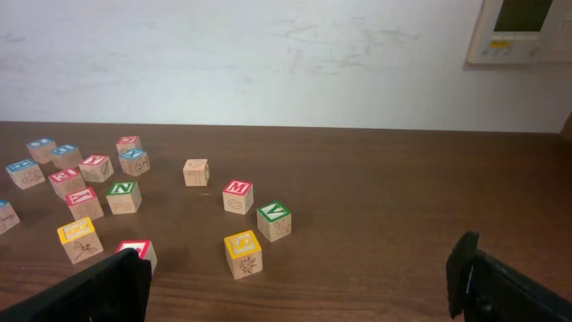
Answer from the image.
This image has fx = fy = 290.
**Question:** What is the lateral distance, with direction, from the gripper tips to the cube located at (123,193)?
[a] right 205mm
[b] left 205mm
**Answer:** [b]

**Question:** What is the lateral distance, with direction, from the gripper tips to the yellow block located at (76,229)?
[a] left 224mm
[b] right 224mm
**Answer:** [a]

**Question:** Robot, how far forward along the gripper's pointing direction is the yellow block located at (76,229) from your fingertips?
[a] 111mm
[b] 177mm
**Answer:** [b]

**Question:** Range to the cube located at (123,193)?
[a] 844mm
[b] 557mm
[c] 242mm
[d] 367mm
**Answer:** [d]

